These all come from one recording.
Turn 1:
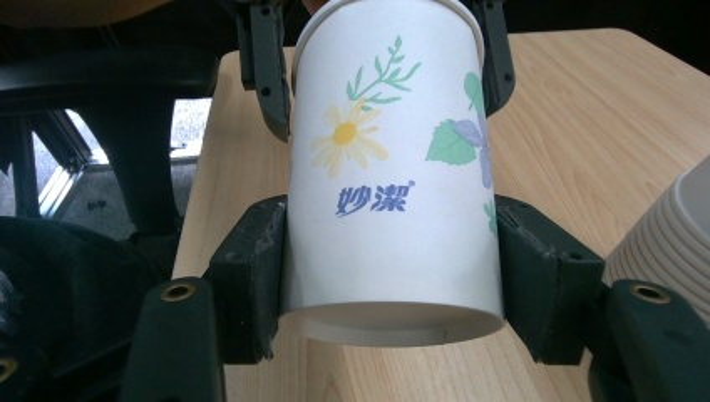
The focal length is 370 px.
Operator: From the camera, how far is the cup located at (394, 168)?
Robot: 2.7 inches
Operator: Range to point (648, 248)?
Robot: 6.8 inches
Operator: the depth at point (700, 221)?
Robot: 5.9 inches
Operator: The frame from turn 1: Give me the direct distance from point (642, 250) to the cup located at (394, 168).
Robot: 6.9 inches
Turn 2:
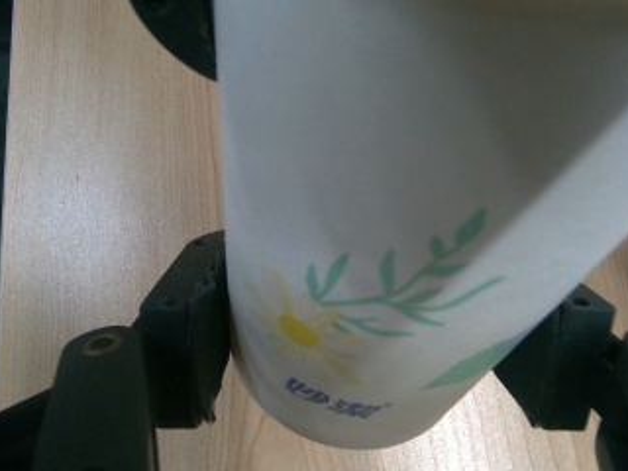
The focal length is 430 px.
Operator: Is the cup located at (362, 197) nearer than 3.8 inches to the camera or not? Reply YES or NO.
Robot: YES
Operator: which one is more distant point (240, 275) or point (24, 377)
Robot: Point (24, 377)
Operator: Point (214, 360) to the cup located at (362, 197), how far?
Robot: 1.9 inches
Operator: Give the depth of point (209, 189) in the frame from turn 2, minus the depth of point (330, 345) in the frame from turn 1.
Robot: -1.5 inches
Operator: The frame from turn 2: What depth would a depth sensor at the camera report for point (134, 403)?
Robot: 2.1 inches
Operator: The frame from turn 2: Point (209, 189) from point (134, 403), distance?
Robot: 5.2 inches
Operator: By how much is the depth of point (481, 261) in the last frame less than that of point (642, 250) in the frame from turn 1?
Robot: 5.1 inches
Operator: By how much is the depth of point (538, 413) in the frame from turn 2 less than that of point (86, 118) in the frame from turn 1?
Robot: 13.1 inches
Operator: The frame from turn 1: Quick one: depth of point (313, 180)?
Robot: 3.0 inches
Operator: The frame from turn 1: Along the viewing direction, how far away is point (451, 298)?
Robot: 2.5 inches
